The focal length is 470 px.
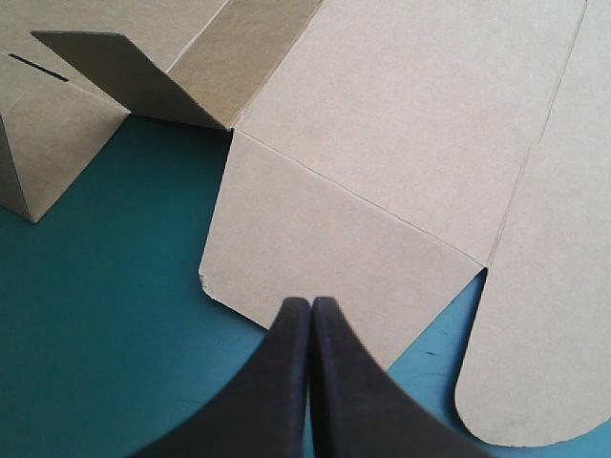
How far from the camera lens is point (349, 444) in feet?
0.20

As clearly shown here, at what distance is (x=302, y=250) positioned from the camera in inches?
11.77

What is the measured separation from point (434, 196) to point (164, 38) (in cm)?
24.2

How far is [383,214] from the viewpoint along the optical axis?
308 millimetres

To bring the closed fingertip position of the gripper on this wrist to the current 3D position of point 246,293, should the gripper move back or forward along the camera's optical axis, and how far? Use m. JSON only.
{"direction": "forward", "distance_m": 0.165}

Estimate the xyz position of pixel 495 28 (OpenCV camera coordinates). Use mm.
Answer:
(153, -143, 379)

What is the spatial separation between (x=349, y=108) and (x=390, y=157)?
48 millimetres

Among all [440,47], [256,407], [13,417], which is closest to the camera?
[256,407]

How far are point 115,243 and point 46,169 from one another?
2.95 inches

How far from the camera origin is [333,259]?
29.7 centimetres

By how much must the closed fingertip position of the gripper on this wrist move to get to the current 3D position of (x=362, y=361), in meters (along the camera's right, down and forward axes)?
(0.009, -0.004, -0.035)

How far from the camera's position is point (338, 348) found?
0.302ft

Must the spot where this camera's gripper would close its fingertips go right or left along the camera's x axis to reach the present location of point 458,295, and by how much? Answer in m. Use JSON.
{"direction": "right", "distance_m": 0.095}

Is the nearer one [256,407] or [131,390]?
[256,407]

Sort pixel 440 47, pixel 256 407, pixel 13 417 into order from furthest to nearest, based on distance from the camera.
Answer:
pixel 440 47
pixel 13 417
pixel 256 407

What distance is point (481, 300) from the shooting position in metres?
0.29

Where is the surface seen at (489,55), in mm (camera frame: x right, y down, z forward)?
(142, -117, 367)

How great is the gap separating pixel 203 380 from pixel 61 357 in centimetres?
8.2

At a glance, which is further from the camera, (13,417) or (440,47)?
(440,47)

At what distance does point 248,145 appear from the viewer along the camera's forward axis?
328 mm

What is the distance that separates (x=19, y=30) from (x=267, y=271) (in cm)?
28.2

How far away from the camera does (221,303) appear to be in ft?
0.93

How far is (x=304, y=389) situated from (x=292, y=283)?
0.668ft

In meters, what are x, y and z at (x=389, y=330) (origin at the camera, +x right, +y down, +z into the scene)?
(0.050, 0.074, 0.281)

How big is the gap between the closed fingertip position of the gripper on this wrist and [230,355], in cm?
16.2

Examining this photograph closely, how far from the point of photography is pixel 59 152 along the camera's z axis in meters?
0.33
